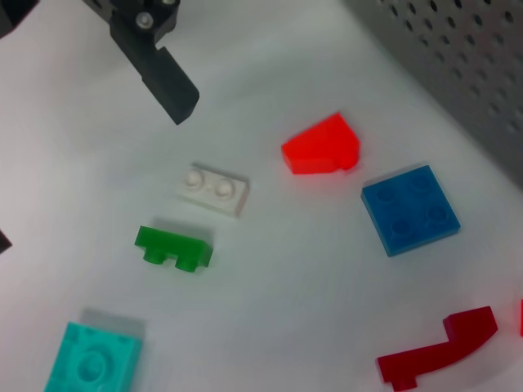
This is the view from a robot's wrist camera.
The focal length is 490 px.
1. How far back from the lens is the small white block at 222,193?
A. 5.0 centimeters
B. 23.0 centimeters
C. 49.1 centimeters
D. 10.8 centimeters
B. 23.0 centimeters
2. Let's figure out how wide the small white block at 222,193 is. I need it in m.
0.018 meters
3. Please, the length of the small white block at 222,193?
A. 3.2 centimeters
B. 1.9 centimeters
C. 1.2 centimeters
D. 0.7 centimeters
A. 3.2 centimeters
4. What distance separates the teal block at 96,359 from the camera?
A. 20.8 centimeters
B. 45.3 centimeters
A. 20.8 centimeters
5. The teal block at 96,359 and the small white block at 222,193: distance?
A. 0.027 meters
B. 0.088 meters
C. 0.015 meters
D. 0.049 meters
B. 0.088 meters
